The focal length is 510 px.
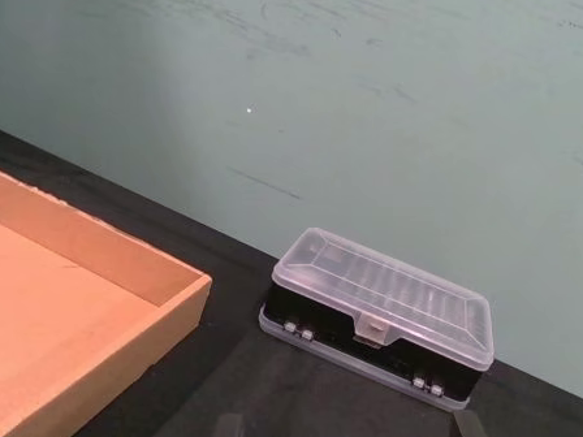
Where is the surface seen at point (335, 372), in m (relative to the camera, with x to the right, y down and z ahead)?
(0.029, 0.103, 0.336)

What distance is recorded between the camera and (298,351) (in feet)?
1.131

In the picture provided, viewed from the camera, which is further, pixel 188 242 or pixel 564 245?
pixel 564 245

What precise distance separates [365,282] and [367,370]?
60 millimetres

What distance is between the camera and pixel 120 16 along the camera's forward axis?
2.422 ft

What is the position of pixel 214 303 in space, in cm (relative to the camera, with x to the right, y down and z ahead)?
(-5.5, 6.1, 36.7)

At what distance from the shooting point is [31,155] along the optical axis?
48.4 cm

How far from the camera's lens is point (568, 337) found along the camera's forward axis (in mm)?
634

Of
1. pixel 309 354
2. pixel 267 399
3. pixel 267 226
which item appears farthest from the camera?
pixel 267 226

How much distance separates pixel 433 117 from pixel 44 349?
497mm

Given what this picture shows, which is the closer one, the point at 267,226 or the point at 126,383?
the point at 126,383

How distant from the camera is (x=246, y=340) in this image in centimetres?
34.0

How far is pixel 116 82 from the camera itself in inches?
30.39

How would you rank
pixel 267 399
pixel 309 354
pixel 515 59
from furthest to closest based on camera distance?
pixel 515 59
pixel 309 354
pixel 267 399

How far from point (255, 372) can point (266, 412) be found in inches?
1.28

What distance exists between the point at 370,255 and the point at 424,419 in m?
0.128

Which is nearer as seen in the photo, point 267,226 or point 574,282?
point 574,282

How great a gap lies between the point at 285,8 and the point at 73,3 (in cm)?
32.8

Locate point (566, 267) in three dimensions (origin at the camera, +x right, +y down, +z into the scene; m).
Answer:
(0.337, 0.060, 0.610)

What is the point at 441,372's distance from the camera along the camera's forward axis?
32.2cm

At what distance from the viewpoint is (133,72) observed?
0.756 m

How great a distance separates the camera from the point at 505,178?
0.608 metres

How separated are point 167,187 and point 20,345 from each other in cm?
53.2
